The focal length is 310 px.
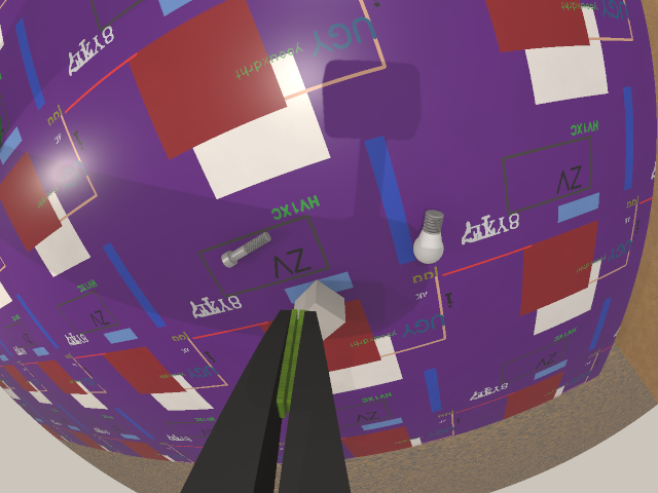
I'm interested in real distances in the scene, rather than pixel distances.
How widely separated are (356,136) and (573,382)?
51.1 centimetres

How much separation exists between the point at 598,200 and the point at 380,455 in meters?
2.135

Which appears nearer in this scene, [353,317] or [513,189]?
[513,189]

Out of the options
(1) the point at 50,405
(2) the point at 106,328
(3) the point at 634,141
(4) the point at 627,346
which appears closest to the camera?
(3) the point at 634,141

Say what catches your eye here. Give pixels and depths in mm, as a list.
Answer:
- cube (324, 306): 233 mm
- bolt (244, 250): 230 mm
- bulb (430, 238): 215 mm

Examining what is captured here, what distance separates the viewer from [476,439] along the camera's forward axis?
1719mm

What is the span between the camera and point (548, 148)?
0.196m

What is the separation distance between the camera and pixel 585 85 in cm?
16.7

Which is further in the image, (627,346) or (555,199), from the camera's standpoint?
(627,346)

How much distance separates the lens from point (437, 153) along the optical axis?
0.203 metres

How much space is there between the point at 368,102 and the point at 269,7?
0.305 ft

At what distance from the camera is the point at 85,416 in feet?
1.444

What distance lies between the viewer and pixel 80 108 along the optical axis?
178mm

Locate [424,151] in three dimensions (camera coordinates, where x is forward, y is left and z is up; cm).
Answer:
(20.3, -6.7, 6.7)

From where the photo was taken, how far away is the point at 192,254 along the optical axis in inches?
9.60

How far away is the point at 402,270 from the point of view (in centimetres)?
25.1

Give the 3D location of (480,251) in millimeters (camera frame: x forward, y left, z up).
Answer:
(241, -129, -4)

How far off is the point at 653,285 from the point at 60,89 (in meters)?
0.763
